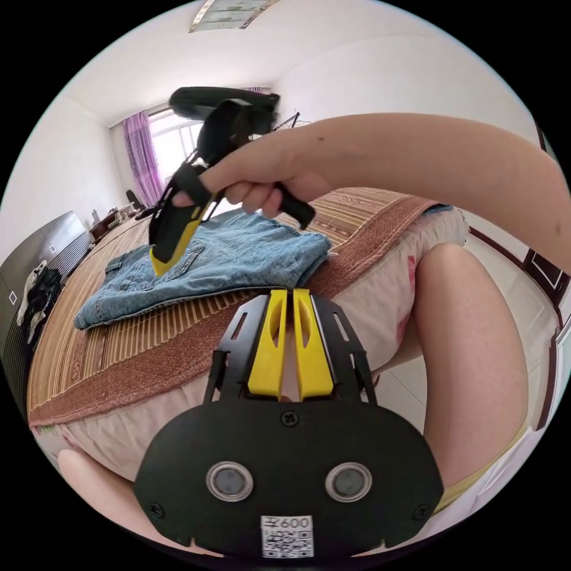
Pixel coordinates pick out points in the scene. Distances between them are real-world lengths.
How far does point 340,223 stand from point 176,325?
1.540 feet

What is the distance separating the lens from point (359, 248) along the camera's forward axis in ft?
1.132

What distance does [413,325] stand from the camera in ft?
1.231

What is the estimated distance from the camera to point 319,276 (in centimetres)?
31.2

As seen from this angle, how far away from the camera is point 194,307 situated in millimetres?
309

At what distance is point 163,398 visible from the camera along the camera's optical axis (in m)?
0.185

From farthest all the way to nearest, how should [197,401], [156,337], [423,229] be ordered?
1. [423,229]
2. [156,337]
3. [197,401]

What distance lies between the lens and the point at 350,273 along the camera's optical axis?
304 millimetres

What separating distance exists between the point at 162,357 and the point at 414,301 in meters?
0.560

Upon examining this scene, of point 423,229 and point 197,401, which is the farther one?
point 423,229

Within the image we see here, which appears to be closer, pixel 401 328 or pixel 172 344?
pixel 172 344

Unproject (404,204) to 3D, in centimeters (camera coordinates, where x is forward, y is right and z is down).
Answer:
(40.6, 35.7, -26.3)

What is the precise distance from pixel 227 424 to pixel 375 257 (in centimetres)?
36.0

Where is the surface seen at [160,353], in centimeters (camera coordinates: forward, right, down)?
(23.6, -23.2, 11.4)

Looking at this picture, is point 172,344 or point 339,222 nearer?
point 172,344

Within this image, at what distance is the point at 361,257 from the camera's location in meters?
0.325

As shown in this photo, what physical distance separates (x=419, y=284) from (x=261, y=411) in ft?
1.443

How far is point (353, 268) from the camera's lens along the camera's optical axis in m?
0.311

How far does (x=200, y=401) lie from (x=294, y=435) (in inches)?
9.23

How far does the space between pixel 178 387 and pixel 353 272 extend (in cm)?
36.4

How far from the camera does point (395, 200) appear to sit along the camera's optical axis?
43.0 centimetres

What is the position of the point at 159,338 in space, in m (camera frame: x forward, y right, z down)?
(0.264, -0.254, 0.094)

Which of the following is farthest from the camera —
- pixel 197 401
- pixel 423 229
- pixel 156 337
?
pixel 423 229
